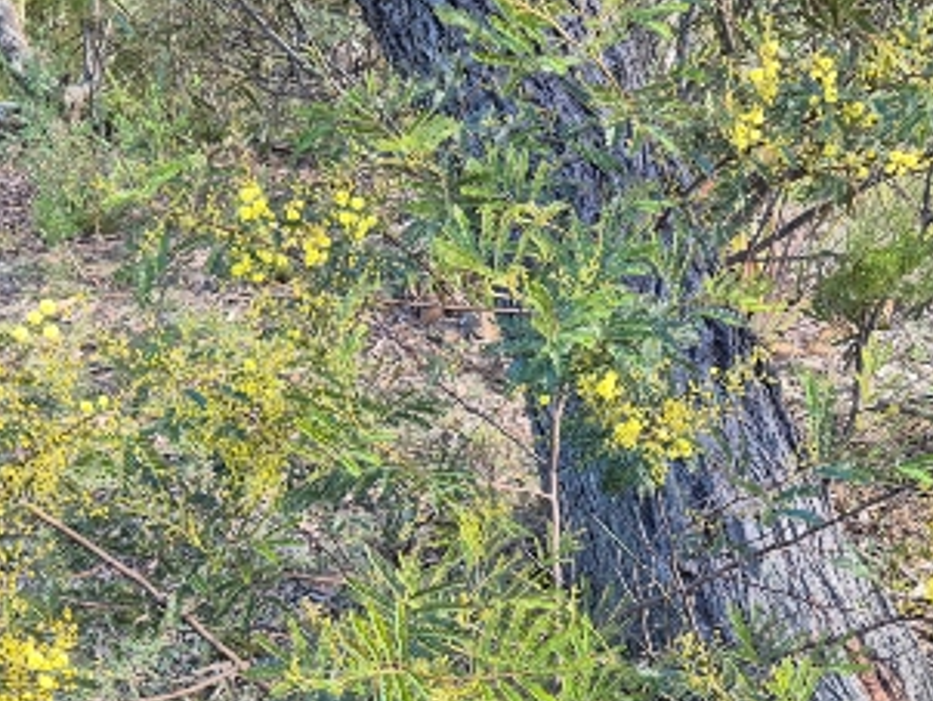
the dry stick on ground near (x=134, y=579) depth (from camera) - 1.5 m
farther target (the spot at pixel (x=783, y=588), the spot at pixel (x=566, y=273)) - the spot at pixel (x=783, y=588)
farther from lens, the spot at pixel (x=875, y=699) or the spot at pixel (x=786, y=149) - the spot at pixel (x=875, y=699)
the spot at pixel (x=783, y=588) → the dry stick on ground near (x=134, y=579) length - 0.9 m
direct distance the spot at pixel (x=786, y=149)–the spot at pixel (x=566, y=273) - 0.3 m
